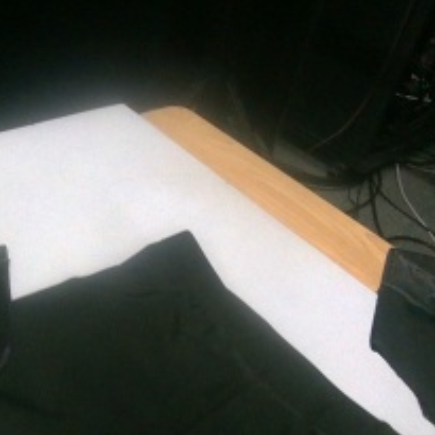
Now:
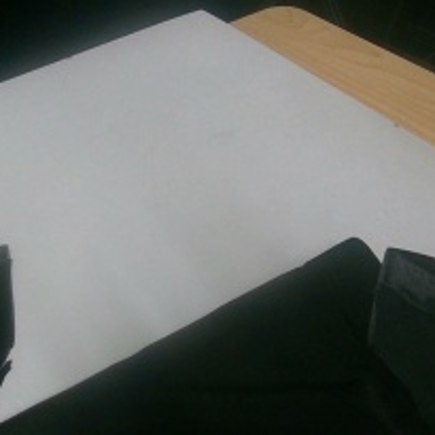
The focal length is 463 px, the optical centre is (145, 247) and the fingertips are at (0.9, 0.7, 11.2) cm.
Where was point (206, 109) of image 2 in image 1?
[118, 165]
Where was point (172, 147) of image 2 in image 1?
[95, 185]
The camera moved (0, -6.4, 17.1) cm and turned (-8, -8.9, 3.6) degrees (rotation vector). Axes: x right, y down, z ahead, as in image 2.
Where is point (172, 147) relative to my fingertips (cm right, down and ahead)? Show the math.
Same point in image 1: (95, 185)
Lens distortion: small
Without the rotation = (95, 185) rotated by (8, 8.9, -3.6) degrees = (161, 119)
Parallax in y = 119 − 147 = -28 px
Pixels from centre = 119 − 247 = -128 px
Depth = (focal length × move down − pixels from centre × move ahead) ÷ parallax = (463 × (-6.4) − (-128) × 17.1) ÷ (-28) = (-2963.2 − (-2188.8)) ÷ (-28) = -774.4 ÷ (-28) = 27.7 cm
Right of the camera = (x − centre x) × depth ÷ focal length = (172 − 145) × 27.7 ÷ 463 = 1.6 cm
Down from the camera = (y − centre y) × depth ÷ focal length = (147 − 247) × 27.7 ÷ 463 = -6.0 cm
Offset = (right, down, depth) − fingertips = (1.6, -6.0, 27.7) − (0.9, 0.7, 11.2) = (0.7, -6.7, 16.5) cm
Between the fingers? no
